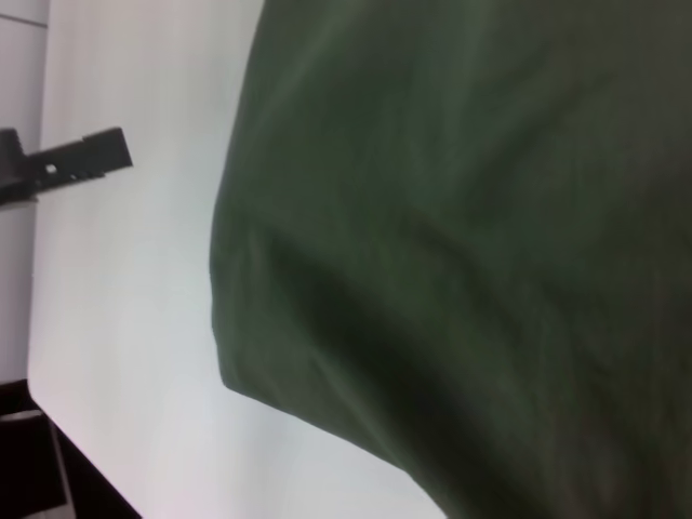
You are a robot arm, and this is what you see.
Estimate, in the real 3D scene, the distance from the surface at [629, 372] to the surface at [513, 398]. Round it.
5 centimeters

please estimate depth for the surface at [257, 25]
Round it.
38 centimeters

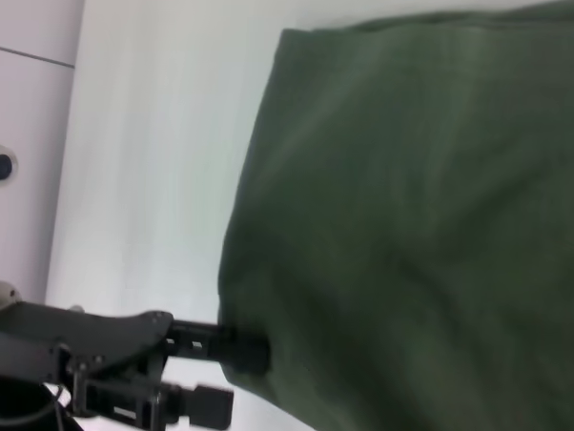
Estimate, in the real 3D scene, the distance from the surface at [529, 295] to the surface at [72, 174]. Round it.
61 centimeters

please estimate depth for the surface at [420, 219]
Round it.
30 centimeters

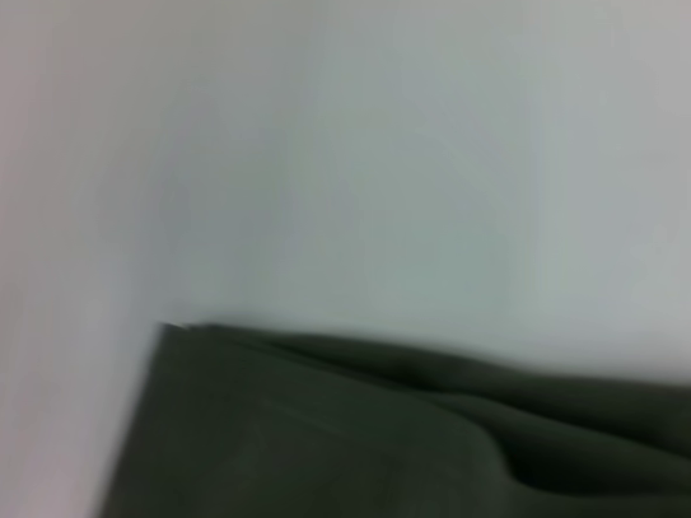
Estimate, in the real 3D scene, the distance from the surface at [619, 234] to the surface at [286, 477]. Round it.
15 centimeters

please estimate depth for the surface at [270, 270]
Round it.
33 centimeters

